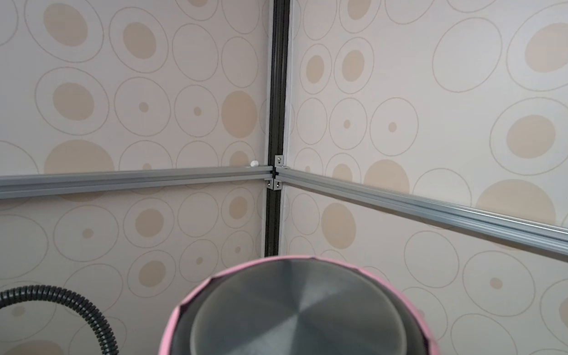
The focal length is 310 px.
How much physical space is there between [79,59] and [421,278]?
0.721 metres

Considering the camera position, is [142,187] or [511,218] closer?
[511,218]

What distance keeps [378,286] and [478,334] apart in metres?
0.578

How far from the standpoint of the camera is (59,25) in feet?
1.752

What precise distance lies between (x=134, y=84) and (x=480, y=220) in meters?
0.656

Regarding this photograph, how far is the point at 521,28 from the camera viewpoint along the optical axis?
1.480 ft

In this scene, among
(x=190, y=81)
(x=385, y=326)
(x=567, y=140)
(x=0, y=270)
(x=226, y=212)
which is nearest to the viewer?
(x=385, y=326)

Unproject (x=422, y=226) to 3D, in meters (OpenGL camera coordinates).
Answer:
(0.268, -0.089, -0.572)

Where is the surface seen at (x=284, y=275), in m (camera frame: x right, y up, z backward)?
(0.000, -0.026, -0.085)

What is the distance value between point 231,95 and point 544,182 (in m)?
0.628

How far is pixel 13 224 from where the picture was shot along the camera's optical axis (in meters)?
0.523

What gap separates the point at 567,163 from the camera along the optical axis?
1.354ft

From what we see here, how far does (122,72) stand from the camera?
601mm

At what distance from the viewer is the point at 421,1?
55.9cm

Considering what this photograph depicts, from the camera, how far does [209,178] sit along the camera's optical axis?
0.714 m

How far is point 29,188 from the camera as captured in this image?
0.511m

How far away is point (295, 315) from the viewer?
0.073 metres

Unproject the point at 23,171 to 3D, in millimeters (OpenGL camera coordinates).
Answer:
(-425, 6, -523)

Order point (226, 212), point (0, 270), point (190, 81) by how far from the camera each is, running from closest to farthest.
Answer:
point (0, 270)
point (190, 81)
point (226, 212)

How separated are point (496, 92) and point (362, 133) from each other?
247mm

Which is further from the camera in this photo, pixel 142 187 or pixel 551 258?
pixel 142 187

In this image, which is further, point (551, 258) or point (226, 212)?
point (226, 212)

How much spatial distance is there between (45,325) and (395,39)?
82.1 cm
